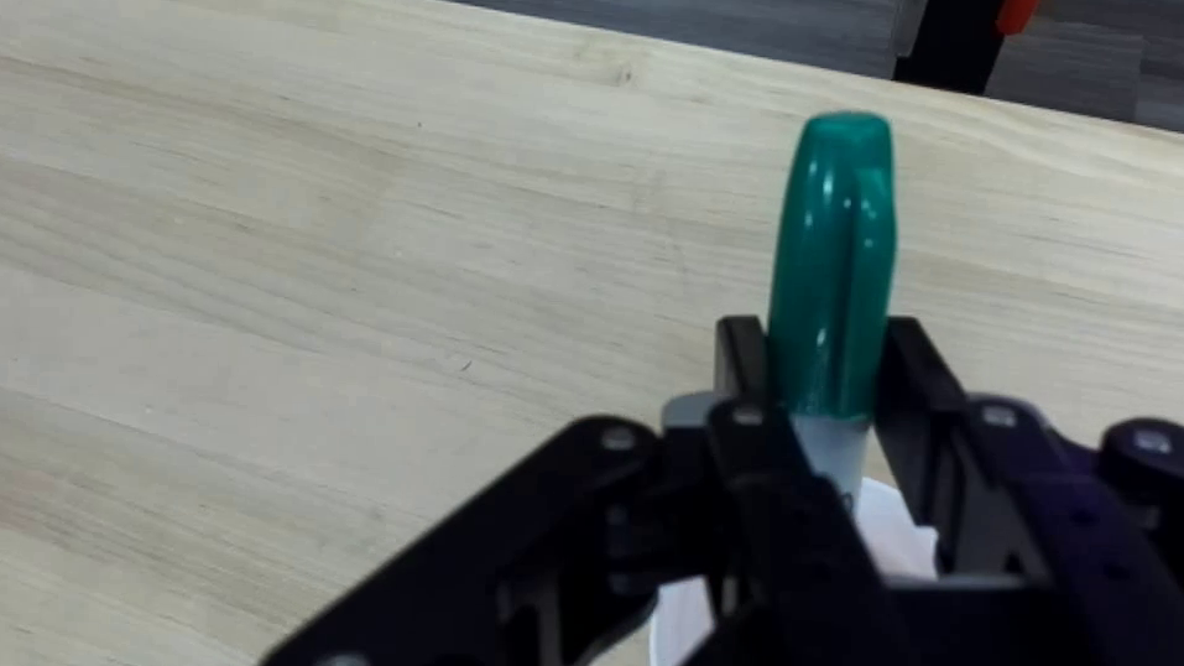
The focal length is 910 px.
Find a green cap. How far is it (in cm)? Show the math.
Location: (836, 220)
Opposite edges: (812, 414), (855, 112)
Size in pixels = sqrt((855 - 812)**2 + (414 - 112)**2) = 305 px
Actual size ~ 5.2 cm
Depth = focal length * actual size / size in pixels = 910 * 5.2 / 305 = 15.5 cm
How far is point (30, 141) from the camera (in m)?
0.361
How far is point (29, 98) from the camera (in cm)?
36.9
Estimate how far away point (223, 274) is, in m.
0.330
